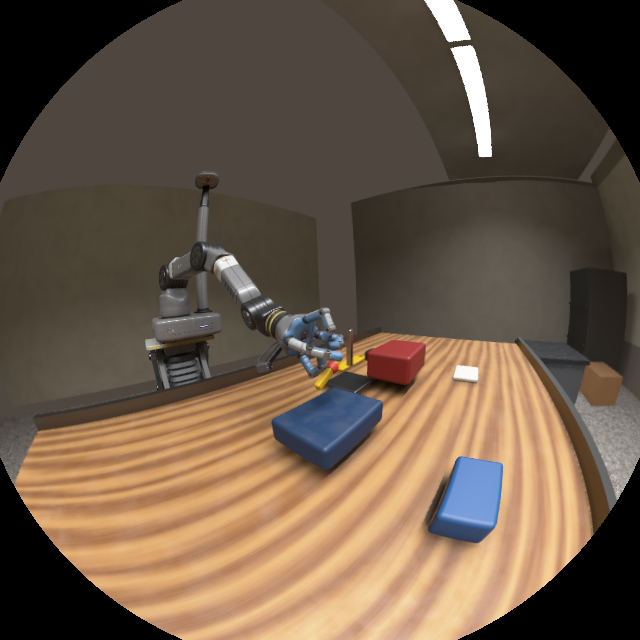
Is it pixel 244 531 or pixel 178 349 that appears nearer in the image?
pixel 244 531

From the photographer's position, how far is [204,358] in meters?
0.774

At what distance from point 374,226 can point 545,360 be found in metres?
3.733

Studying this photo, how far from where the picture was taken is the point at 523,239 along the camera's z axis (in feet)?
6.683

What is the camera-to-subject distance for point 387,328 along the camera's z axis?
3.995 meters

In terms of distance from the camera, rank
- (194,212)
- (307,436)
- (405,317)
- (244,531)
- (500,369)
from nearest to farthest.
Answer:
(244,531)
(307,436)
(500,369)
(194,212)
(405,317)

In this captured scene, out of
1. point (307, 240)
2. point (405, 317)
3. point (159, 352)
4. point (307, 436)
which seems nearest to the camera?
point (307, 436)

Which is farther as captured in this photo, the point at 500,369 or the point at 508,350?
the point at 508,350

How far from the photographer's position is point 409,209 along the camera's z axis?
332.0 cm

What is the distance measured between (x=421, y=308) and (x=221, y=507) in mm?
3870

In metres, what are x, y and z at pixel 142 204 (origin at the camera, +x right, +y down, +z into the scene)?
(-2.828, -1.840, 2.122)

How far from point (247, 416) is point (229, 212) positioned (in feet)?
13.112

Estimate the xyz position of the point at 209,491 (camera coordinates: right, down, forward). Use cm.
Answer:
(-17.0, 26.4, 21.4)

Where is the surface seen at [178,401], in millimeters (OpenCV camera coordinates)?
(-417, 240, 489)

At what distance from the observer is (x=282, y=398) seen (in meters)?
0.553

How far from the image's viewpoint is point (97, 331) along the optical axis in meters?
1.810

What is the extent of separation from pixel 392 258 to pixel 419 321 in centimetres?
129.2

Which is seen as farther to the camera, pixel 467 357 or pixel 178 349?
pixel 467 357

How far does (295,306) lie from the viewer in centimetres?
478.8

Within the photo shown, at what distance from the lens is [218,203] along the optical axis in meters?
3.161

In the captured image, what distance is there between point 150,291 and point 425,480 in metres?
3.634

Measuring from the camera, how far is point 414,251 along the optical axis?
3.419 meters

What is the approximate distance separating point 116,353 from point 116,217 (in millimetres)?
2078
